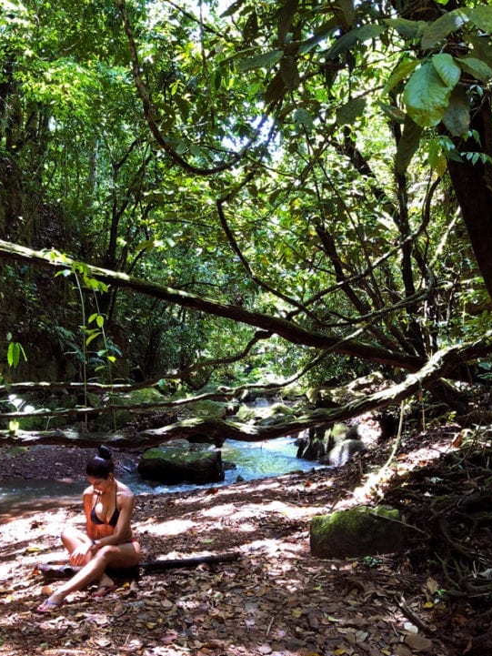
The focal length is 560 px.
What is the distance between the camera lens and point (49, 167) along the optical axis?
39.6 feet

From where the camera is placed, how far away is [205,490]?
299 inches

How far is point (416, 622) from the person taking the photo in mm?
3250

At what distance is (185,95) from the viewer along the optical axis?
415 centimetres

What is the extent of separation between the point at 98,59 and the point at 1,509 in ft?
22.6

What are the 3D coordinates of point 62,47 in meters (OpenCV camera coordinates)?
(-3.42, -5.21, 9.94)

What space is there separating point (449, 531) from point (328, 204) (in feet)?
9.75

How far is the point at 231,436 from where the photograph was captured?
14.9ft

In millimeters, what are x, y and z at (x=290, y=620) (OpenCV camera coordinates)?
(253, 1660, 3331)

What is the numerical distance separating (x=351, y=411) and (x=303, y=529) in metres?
1.10

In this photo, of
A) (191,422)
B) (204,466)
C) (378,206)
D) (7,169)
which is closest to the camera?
(191,422)

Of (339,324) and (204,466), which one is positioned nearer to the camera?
(339,324)

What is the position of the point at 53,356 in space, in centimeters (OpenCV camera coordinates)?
(-439, 62, 1269)

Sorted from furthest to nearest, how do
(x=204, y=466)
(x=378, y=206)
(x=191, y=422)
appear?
(x=204, y=466), (x=378, y=206), (x=191, y=422)

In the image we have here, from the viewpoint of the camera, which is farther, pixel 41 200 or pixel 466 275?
pixel 41 200

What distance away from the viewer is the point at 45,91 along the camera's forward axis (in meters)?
9.03

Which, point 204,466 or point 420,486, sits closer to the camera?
point 420,486

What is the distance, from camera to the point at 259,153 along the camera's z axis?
9.21ft

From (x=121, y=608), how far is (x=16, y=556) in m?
2.10

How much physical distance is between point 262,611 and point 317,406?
8.82 metres

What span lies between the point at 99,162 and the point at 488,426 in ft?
40.5

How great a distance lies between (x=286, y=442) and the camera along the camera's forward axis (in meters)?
13.3

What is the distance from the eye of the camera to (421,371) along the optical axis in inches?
197
